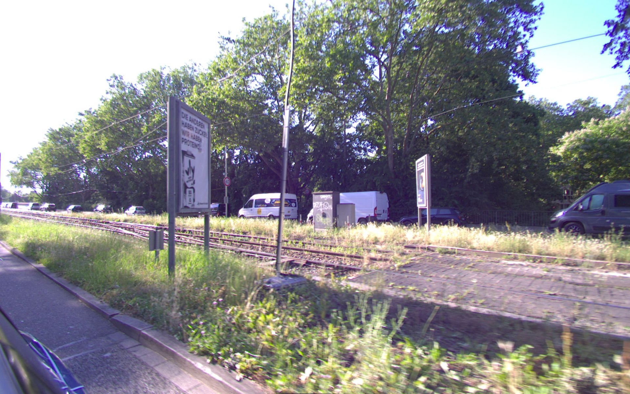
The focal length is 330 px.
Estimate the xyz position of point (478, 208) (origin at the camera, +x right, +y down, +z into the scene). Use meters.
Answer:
(12.09, 0.91, 23.44)

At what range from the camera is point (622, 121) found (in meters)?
39.9

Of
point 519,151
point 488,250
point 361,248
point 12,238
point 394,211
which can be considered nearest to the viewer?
point 488,250

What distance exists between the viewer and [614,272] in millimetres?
7536

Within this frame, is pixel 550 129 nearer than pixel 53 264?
No

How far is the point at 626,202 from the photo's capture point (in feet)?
44.6

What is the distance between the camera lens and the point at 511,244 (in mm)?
9670

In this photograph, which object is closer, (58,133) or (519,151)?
(519,151)

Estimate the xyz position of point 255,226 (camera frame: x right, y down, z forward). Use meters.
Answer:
(-3.12, 1.67, 18.69)

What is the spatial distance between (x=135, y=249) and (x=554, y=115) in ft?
240

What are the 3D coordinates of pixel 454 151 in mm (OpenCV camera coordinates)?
(11169, -3356, 25257)

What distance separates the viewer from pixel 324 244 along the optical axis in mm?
12594

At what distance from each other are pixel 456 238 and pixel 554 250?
2619 millimetres

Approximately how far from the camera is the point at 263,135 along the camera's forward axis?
83.5 feet

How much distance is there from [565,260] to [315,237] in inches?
337

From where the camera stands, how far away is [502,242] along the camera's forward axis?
973cm

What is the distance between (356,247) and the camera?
12.2 meters

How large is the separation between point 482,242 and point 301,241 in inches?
281

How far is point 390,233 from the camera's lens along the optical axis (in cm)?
1244

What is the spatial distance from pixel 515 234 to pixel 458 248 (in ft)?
7.01

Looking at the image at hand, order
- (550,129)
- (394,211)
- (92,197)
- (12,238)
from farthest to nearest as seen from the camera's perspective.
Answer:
1. (92,197)
2. (550,129)
3. (394,211)
4. (12,238)

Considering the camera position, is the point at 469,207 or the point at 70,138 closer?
the point at 469,207

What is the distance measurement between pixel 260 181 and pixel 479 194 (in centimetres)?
1743
